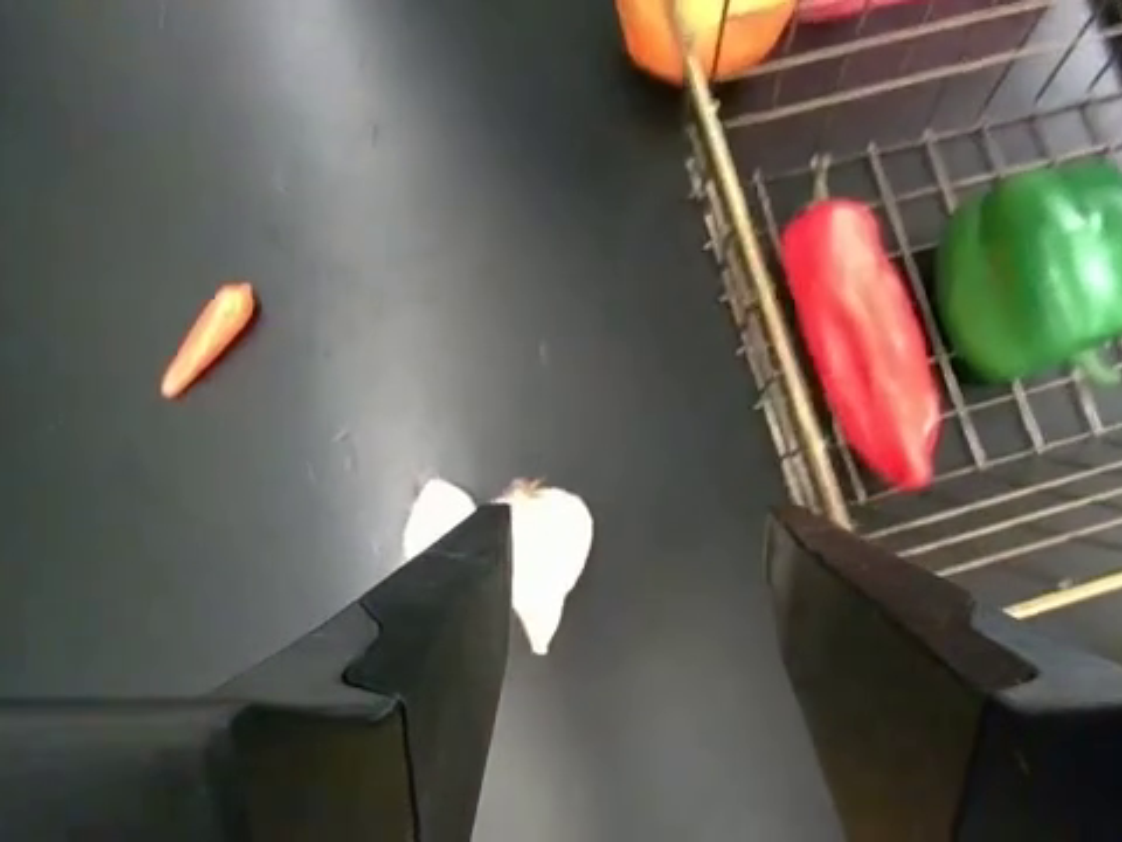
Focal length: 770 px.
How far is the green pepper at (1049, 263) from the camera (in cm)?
29.5
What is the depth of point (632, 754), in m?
0.310
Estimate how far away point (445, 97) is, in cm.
35.3
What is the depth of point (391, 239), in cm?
34.1
